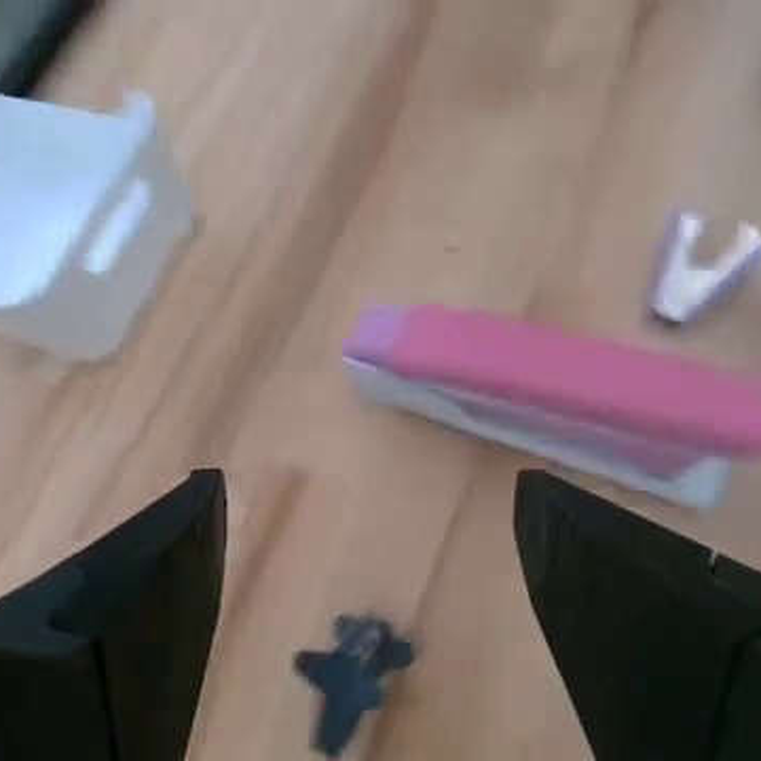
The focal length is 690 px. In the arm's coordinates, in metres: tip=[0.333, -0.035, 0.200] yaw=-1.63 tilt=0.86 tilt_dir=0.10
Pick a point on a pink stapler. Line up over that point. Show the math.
Pink stapler: at (639, 415)
Where the gripper would land: (427, 660)
Offset right in the picture ≈ 0.083 m
Offset up in the picture ≈ 0.071 m
Picture right, in the arm's axes = (cos(yaw), sin(yaw)) = (cos(-1.63), sin(-1.63)) = (-0.059, -0.998)
Picture up, in the arm's axes = (-sin(yaw), cos(yaw)) = (0.998, -0.059)
Move = offset right × picture right + offset up × picture up = 0.083 × (-0.059, -0.998) + 0.071 × (0.998, -0.059) = (0.066, -0.087) m
Target = tip + move = (0.333, -0.035) + (0.066, -0.087) = (0.399, -0.122) m
Distance to move = √(0.066² + (-0.087)²) = 0.109 m
Lined up before the move (within 0.02 m)? 0.109 ≥ 0.02, so no
